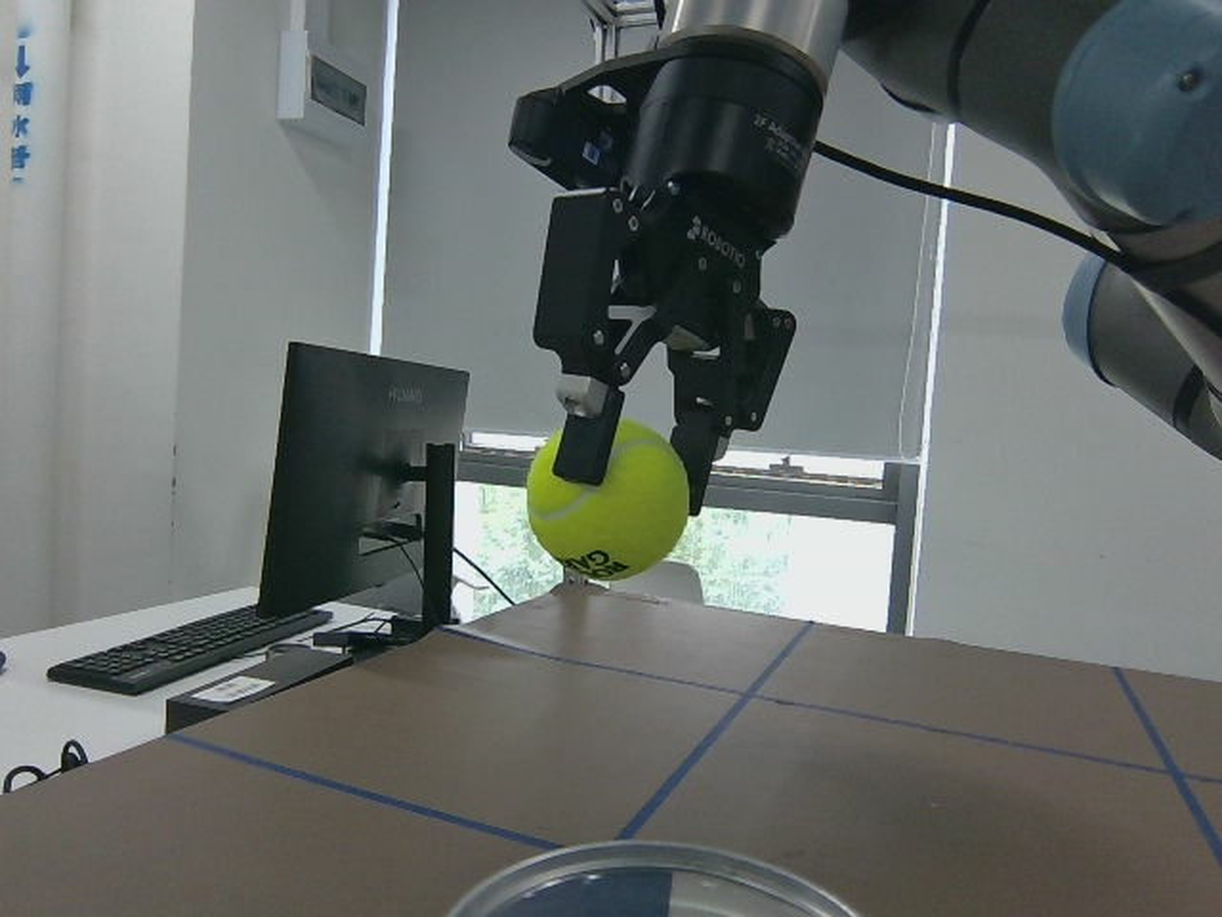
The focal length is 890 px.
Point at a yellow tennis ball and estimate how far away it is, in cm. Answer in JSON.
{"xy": [613, 530], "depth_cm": 33.3}
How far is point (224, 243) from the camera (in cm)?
220.2
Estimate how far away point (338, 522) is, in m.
1.090
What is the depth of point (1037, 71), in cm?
32.2
